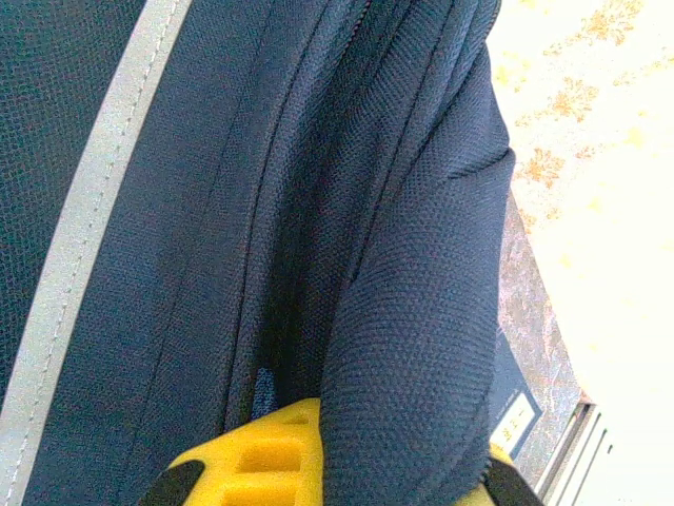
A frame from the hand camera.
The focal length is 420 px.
The 3D distance between pixel (119, 459) and pixel (649, 25) comes to 61.4 centimetres.
In the depth comparison of pixel (600, 373) and pixel (84, 330), the closer one is pixel (84, 330).
Of pixel (268, 171) and pixel (642, 245), the more distant from the viewpoint is pixel (642, 245).
From the lens, pixel (119, 459) is about 10.2 centimetres away.
Pixel (649, 25) lies at roughly 45.4 centimetres from the camera.
Pixel (337, 143) appears at a camera distance of 8.7 centimetres.
